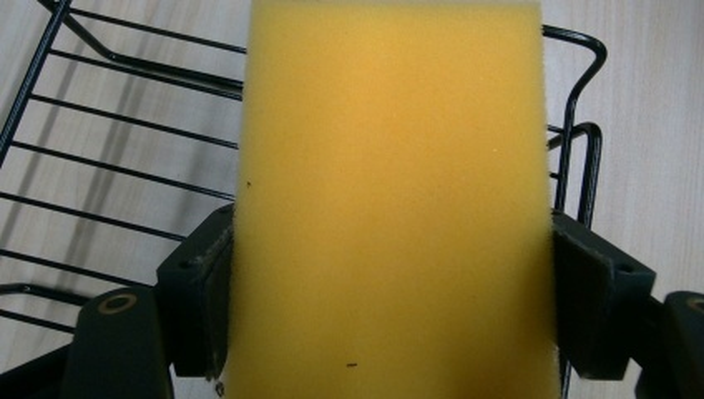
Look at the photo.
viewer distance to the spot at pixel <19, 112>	12 cm
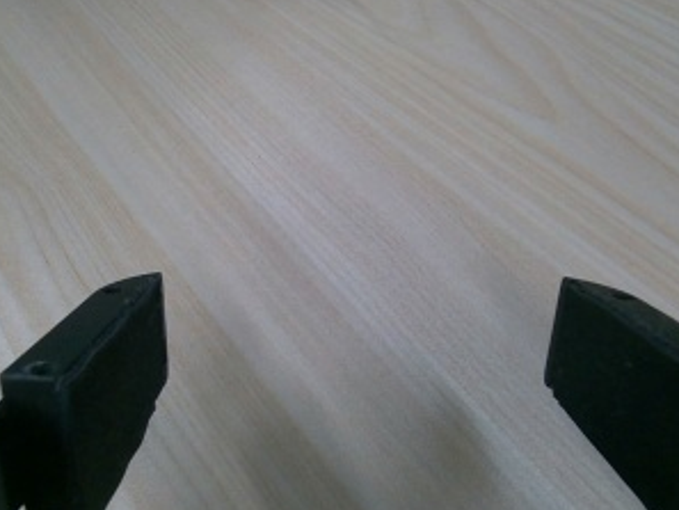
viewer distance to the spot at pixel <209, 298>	14 cm
